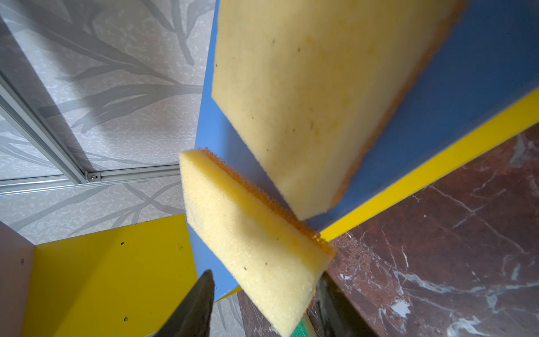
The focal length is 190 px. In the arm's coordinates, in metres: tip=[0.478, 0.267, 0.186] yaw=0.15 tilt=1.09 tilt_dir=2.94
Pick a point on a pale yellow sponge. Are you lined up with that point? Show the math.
Pale yellow sponge: pixel (319, 66)
Where the gripper would land if lowered straight down: (419, 211)
Error right in the image ~ 0.026 m (as if seen from straight overhead; perspective puts the point's pixel left of the landing spot)
Error up in the image ~ 0.086 m
Image right, in the arm's axes = (cos(yaw), sin(yaw)) = (cos(0.15), sin(0.15)) = (0.989, 0.149)
Image up, in the arm's axes = (-sin(yaw), cos(yaw)) = (-0.149, 0.989)
Move = error right * image right + error up * image up = 0.026 * (0.989, 0.149) + 0.086 * (-0.149, 0.989) = (0.013, 0.089) m
New position = tip + move = (0.478, 0.267) + (0.013, 0.089) = (0.491, 0.356) m
Distance to move = sqrt(0.013**2 + 0.089**2) = 0.090 m
Lined up (within 0.02 m)? 0.090 >= 0.02, so no
